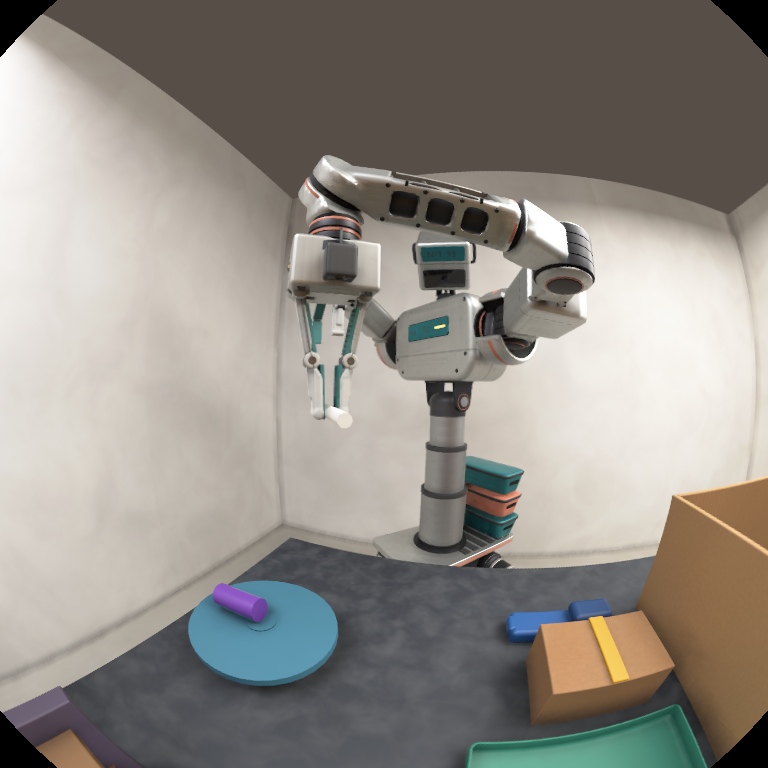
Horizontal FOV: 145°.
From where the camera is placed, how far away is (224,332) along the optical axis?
1601 mm

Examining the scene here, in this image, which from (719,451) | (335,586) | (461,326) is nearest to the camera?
(335,586)

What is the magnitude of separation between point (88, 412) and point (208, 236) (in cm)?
112.5

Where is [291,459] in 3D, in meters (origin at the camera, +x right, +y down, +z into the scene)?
(-0.677, 0.552, 2.107)

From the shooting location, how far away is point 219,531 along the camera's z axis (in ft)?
4.90

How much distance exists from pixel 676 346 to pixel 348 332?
88.89 inches

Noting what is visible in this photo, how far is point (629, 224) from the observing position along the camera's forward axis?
1.42 m

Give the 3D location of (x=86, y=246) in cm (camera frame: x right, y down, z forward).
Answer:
(-118.9, -54.9, 70.2)

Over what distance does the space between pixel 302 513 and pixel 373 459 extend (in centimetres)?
74.5

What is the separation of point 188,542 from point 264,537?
2.331ft

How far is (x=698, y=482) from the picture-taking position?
1265 mm

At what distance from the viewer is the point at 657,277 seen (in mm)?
1383

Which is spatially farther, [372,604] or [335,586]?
[335,586]

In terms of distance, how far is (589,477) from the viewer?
1.55 m

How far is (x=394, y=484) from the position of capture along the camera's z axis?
1895mm

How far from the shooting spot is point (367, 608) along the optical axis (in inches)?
16.47

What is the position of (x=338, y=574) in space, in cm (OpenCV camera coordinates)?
(-9.1, 38.0, 52.0)

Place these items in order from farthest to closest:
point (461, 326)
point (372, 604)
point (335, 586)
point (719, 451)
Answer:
point (719, 451) → point (461, 326) → point (335, 586) → point (372, 604)

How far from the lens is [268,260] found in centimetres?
194.8

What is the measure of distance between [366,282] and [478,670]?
515 mm

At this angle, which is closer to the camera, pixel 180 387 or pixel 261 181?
pixel 180 387

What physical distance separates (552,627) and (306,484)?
79.68 inches

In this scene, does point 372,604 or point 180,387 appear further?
point 180,387
